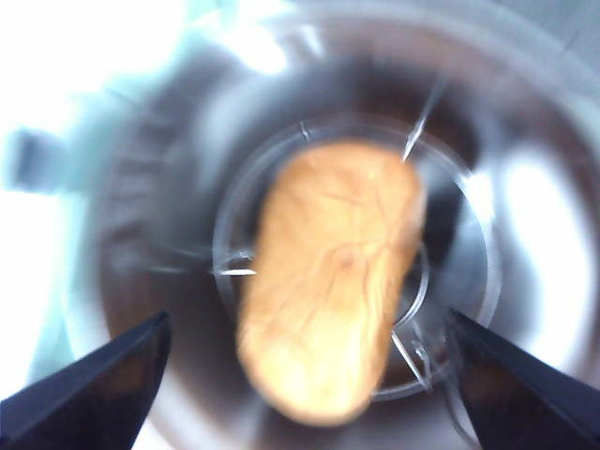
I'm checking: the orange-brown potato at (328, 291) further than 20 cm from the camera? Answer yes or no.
No

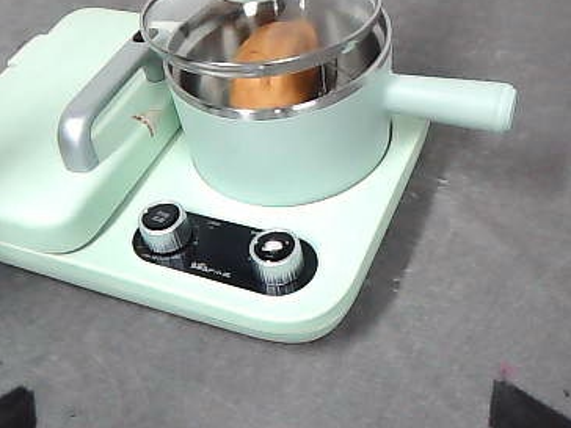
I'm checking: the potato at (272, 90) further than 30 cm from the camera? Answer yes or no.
Yes

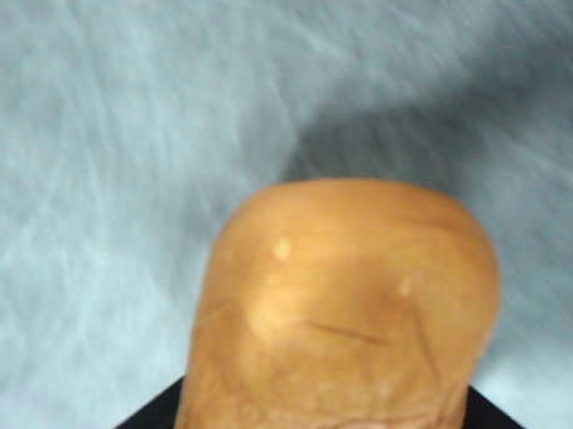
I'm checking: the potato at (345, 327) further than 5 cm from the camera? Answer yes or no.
Yes

